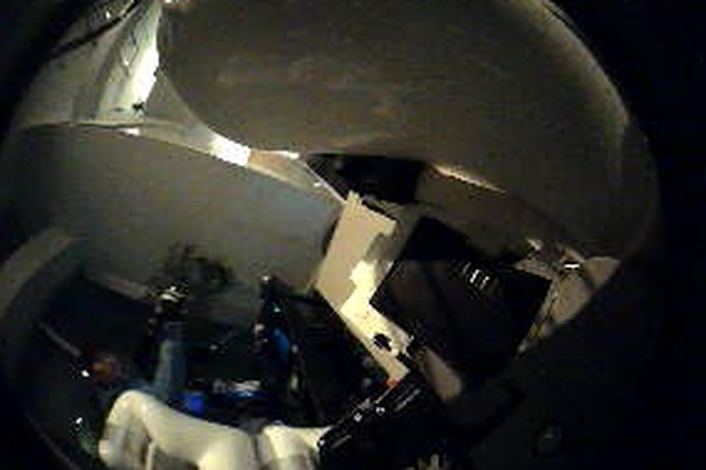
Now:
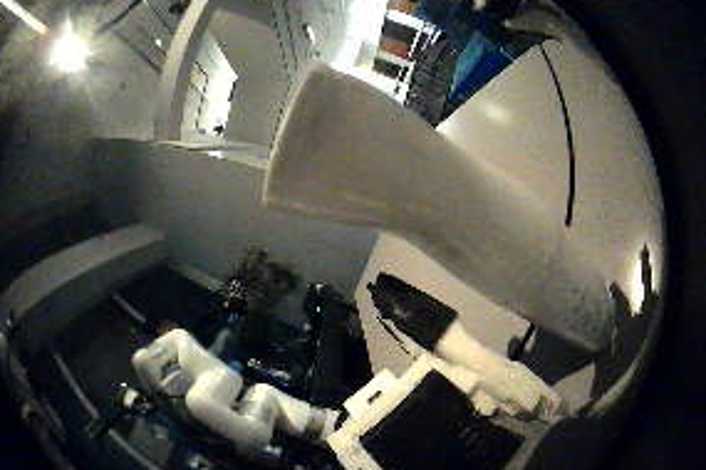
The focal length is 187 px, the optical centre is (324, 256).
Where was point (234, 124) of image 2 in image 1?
[154, 103]
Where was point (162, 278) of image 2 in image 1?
[81, 291]
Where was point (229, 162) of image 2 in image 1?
[149, 139]
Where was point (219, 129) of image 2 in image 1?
[137, 107]
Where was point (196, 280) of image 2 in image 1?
[117, 289]
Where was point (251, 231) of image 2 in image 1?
[174, 223]
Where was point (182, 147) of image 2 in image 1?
[98, 125]
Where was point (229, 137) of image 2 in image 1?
[148, 115]
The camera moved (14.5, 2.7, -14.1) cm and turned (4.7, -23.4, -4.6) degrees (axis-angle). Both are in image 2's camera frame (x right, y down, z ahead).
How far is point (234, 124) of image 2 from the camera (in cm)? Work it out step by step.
Match in image 1: (154, 103)
Lens distortion: too large to triangulate
Depth ~ 275.2 cm
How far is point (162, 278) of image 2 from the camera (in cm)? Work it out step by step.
Match in image 1: (81, 291)
Lens distortion: too large to triangulate
Depth ~ 223.9 cm
